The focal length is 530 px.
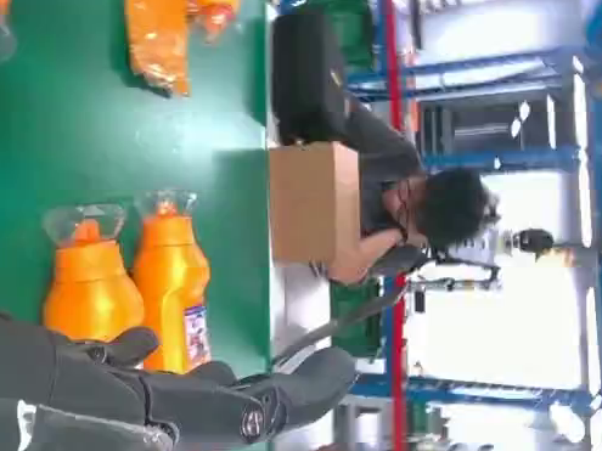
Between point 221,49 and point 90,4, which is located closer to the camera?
point 90,4

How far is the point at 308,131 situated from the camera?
110.3 centimetres

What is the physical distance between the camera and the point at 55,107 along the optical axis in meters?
0.400

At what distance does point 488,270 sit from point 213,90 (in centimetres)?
336.3

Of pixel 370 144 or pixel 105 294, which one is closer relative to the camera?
pixel 105 294

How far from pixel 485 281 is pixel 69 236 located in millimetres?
3688

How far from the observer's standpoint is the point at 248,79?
2.907ft

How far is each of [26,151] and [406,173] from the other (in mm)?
1370

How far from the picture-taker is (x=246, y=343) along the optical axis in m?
0.804

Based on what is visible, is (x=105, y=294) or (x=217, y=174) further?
(x=217, y=174)

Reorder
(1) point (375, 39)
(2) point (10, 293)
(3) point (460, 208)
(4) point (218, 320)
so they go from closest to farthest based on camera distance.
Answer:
(2) point (10, 293)
(4) point (218, 320)
(3) point (460, 208)
(1) point (375, 39)

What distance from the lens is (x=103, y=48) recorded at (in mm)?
476

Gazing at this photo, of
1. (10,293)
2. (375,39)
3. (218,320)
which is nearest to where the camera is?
(10,293)

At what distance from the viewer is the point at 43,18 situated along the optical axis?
39.2cm

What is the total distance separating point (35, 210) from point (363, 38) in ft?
10.322

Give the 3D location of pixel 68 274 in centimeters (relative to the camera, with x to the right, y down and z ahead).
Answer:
(-17.0, 3.6, 36.4)

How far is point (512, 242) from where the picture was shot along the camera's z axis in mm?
3695

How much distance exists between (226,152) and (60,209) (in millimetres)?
405

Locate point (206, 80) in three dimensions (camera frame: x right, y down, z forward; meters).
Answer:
(-0.132, -0.199, 0.714)

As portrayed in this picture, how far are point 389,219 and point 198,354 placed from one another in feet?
3.620

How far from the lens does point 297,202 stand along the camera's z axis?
0.957 m

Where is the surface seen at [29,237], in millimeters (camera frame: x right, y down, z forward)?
(-200, 9, 363)

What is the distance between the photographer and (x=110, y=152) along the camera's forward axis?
0.476 meters
